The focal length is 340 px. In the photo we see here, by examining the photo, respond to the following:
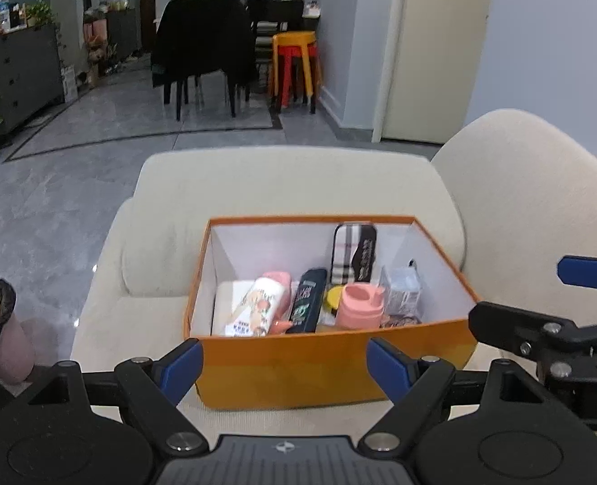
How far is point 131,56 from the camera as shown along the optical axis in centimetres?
410.9

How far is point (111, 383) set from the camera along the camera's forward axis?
8.0cm

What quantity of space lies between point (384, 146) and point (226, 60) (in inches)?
42.45

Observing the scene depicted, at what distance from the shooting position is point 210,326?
370 millimetres

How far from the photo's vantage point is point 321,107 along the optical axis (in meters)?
2.195

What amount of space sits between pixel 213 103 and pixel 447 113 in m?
1.652

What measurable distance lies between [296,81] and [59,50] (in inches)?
98.84

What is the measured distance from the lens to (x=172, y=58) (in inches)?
66.83

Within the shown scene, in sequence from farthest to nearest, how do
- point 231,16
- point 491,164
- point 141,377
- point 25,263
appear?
1. point 231,16
2. point 25,263
3. point 491,164
4. point 141,377

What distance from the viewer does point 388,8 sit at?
1435 mm

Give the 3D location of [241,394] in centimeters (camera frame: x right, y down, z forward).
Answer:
(-5.4, 14.5, 29.7)

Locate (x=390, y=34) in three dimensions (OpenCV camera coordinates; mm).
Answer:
(500, -1127, 1523)

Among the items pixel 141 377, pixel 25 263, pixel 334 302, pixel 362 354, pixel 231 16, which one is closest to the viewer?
pixel 141 377

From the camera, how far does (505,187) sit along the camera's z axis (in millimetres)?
483

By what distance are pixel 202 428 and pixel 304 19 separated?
8.789 feet

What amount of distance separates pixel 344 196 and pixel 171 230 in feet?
0.925

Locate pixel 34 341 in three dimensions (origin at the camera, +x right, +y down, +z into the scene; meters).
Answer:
(-0.767, 0.276, 0.730)

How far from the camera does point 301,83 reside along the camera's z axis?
87.99 inches

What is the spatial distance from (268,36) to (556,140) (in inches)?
93.35

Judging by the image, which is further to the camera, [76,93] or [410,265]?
[76,93]

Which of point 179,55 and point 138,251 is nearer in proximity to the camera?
point 138,251

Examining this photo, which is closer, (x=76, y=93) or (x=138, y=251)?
(x=138, y=251)

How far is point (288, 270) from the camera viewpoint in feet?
1.551
